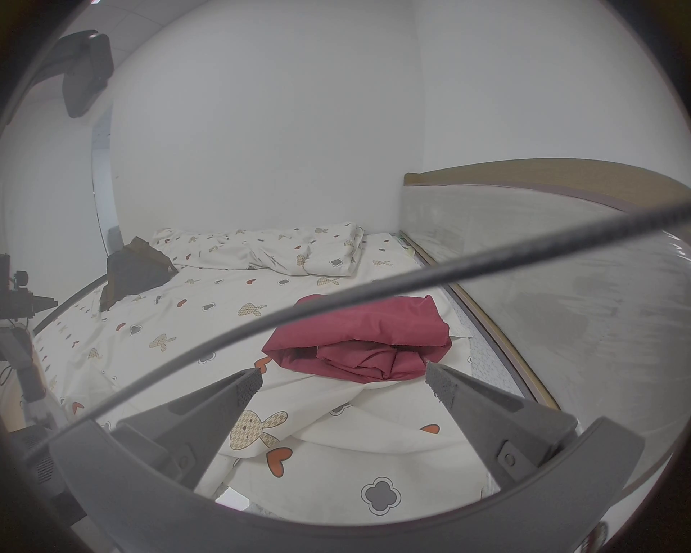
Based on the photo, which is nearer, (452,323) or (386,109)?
(452,323)

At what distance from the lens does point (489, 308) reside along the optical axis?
1.255 ft

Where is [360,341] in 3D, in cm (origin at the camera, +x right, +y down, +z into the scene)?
(2.5, 10.9, 30.6)

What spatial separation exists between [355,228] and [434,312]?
837 millimetres

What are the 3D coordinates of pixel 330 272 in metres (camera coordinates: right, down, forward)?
(-0.053, -0.016, 0.665)

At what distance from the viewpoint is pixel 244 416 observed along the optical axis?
0.655 feet

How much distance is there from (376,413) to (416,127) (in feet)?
4.847

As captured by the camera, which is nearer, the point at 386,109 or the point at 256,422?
the point at 256,422

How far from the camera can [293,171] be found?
1.116 meters

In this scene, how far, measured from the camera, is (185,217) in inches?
47.61

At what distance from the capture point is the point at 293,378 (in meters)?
0.299

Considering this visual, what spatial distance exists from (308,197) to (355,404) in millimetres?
1219

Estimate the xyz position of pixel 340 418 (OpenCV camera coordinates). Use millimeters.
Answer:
(-6, 200, 226)

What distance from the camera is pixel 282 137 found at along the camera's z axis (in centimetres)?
101.1

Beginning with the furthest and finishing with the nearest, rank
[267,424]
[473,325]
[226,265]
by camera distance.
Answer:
[226,265] → [473,325] → [267,424]

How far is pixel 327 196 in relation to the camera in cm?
119.5

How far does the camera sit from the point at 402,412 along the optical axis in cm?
23.9

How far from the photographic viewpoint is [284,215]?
123.6 centimetres

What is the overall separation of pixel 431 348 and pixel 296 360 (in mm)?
249

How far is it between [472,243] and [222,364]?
69.4 centimetres

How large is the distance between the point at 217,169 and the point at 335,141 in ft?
2.846

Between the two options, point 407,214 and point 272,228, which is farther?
point 272,228

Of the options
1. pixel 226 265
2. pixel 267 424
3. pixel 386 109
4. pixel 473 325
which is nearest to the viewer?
pixel 267 424
